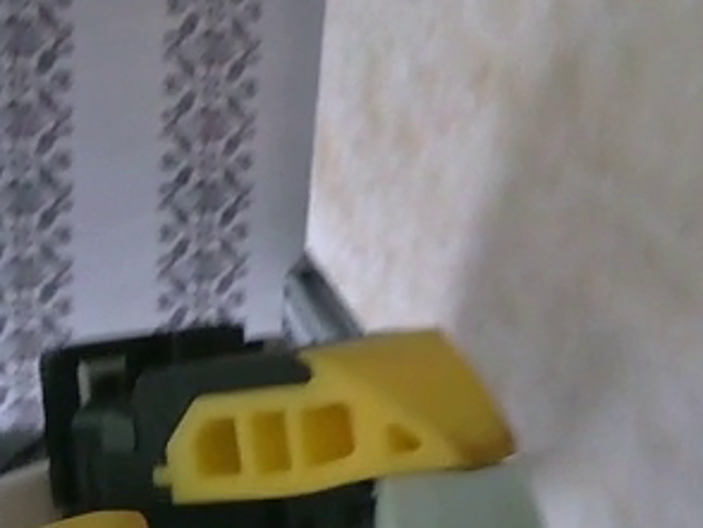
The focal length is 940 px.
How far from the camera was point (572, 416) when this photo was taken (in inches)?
14.70

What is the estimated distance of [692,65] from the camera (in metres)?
0.287

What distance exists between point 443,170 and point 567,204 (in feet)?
0.418

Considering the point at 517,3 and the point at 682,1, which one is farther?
the point at 517,3

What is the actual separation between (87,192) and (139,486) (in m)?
0.573

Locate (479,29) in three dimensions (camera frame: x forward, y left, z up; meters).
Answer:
(0.437, -0.061, 0.112)

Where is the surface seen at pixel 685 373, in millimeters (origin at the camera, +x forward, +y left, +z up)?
(302, -111, -37)

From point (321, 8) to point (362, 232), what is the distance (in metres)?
0.214

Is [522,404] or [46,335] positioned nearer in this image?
[522,404]

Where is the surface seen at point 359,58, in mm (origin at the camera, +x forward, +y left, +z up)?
(609, -6, 134)

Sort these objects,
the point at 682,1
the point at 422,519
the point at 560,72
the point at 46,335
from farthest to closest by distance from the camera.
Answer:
1. the point at 46,335
2. the point at 560,72
3. the point at 682,1
4. the point at 422,519

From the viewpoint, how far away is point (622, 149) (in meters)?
0.327

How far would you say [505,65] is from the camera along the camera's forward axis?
41.1 centimetres

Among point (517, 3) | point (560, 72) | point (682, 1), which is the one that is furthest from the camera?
point (517, 3)

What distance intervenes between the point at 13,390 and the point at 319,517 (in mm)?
613

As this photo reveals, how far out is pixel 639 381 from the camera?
0.327m

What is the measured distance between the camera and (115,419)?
196 mm

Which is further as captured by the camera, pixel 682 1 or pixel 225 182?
pixel 225 182

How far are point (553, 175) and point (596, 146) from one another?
3.4cm

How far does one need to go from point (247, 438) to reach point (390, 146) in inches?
15.58

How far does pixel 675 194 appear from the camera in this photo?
0.983ft

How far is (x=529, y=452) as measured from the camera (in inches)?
16.28

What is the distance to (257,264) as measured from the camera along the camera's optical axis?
0.798m
